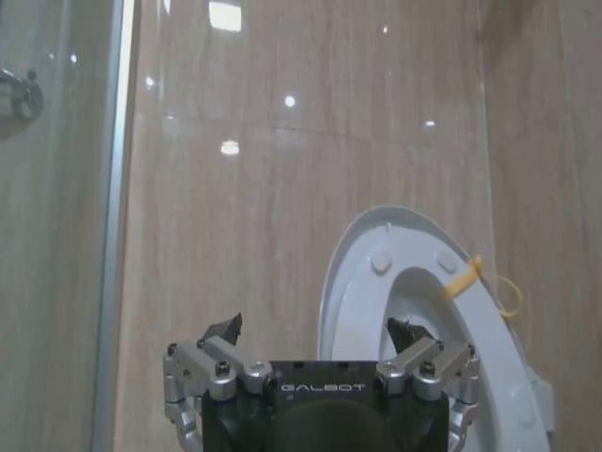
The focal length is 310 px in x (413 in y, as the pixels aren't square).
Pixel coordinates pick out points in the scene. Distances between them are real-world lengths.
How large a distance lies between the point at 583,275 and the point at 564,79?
35.5 cm

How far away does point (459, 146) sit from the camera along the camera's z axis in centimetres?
90.6

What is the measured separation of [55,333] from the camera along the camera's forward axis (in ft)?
1.859

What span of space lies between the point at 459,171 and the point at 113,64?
0.940 meters

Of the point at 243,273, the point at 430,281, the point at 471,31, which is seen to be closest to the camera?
the point at 430,281

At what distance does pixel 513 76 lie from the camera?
0.878m

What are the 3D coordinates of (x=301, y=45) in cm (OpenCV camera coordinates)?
(0.0, -39.9, 86.1)

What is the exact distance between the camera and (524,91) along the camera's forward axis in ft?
2.735

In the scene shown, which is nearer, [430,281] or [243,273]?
[430,281]

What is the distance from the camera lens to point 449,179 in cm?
88.2

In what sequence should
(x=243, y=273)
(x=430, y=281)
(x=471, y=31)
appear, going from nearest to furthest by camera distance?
(x=430, y=281), (x=243, y=273), (x=471, y=31)

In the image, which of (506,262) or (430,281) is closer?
(430,281)

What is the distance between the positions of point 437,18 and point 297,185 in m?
0.646

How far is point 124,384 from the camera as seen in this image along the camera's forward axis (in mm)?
623

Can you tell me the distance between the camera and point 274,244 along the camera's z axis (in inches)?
29.66

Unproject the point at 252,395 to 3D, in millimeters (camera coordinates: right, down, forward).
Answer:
(-19, 46, 117)

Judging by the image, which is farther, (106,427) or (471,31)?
(471,31)

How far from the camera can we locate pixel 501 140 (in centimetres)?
90.2

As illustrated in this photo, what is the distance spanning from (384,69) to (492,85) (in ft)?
1.188

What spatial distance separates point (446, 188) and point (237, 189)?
590mm

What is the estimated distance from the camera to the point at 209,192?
741mm

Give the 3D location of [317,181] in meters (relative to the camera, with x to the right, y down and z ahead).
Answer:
(0.042, -0.103, 0.810)

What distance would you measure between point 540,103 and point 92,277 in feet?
3.611
